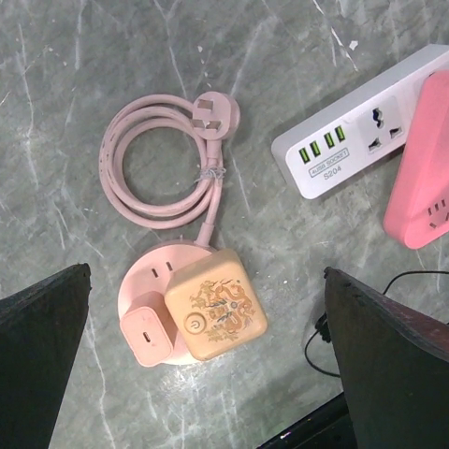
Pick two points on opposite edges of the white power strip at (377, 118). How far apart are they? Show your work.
Physical size ≈ 5.7 cm
Edge pixels: (359, 88), (396, 149)
Apparent size = √((396 − 359)² + (149 − 88)²) = 71 px
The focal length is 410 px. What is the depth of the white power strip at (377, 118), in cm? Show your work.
Distance from the camera = focal length × physical size ÷ apparent size = 410 × 5.7 ÷ 71 = 32.9 cm
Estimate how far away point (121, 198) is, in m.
0.327
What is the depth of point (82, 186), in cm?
34.1
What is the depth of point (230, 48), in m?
0.333
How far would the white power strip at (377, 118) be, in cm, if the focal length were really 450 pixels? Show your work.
Distance from the camera = focal length × physical size ÷ apparent size = 450 × 5.7 ÷ 71 = 36.1 cm
